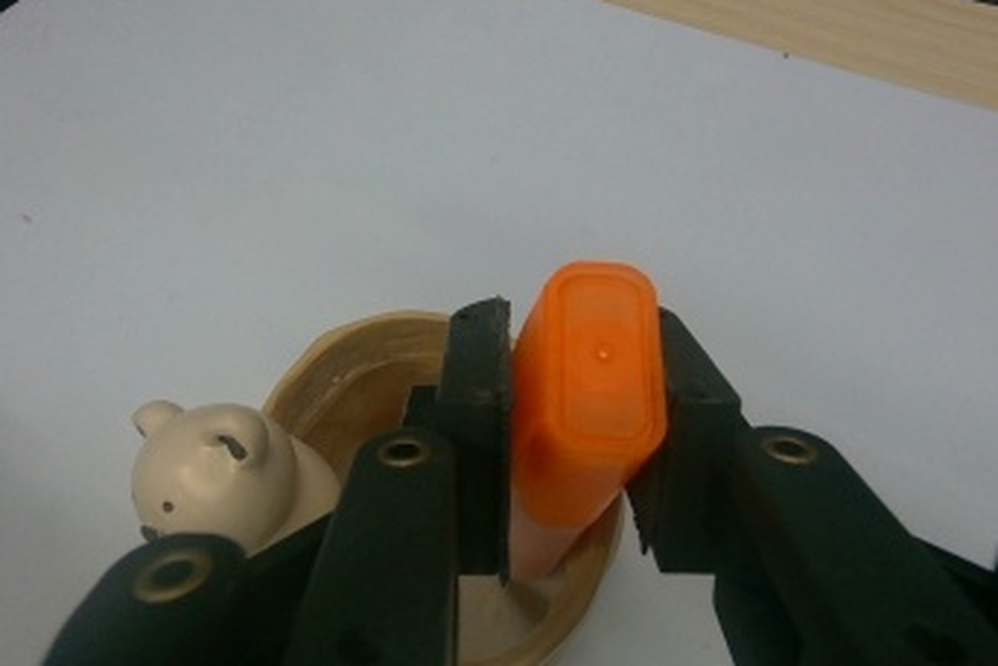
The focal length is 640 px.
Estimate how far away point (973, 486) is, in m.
0.176
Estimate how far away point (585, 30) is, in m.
0.297
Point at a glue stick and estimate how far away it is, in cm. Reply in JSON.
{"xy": [590, 372], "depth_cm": 7.9}
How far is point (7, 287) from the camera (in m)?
0.260
